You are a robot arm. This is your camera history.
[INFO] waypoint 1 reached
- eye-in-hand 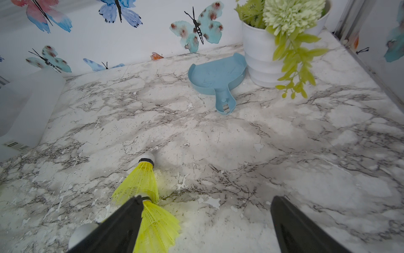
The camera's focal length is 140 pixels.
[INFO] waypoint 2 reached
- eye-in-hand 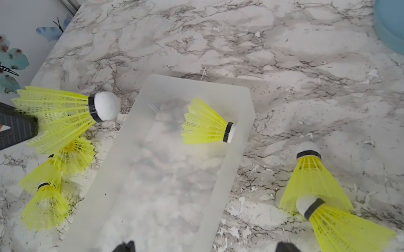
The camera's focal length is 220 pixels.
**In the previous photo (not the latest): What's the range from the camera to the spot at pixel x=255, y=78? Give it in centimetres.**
29.0

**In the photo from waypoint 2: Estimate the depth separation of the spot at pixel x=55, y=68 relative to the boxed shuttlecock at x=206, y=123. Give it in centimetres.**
28.1

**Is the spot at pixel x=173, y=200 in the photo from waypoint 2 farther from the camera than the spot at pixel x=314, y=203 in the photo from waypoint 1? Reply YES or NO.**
YES

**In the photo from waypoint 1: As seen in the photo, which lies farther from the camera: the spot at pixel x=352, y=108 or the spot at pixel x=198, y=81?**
spot at pixel x=198, y=81

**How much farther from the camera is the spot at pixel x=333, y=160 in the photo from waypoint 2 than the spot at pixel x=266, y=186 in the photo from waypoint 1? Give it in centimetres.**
6.2

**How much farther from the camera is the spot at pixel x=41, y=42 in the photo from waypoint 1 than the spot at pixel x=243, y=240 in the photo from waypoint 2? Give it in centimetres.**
18.4

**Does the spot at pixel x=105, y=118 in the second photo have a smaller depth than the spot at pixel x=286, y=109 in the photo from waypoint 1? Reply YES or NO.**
YES

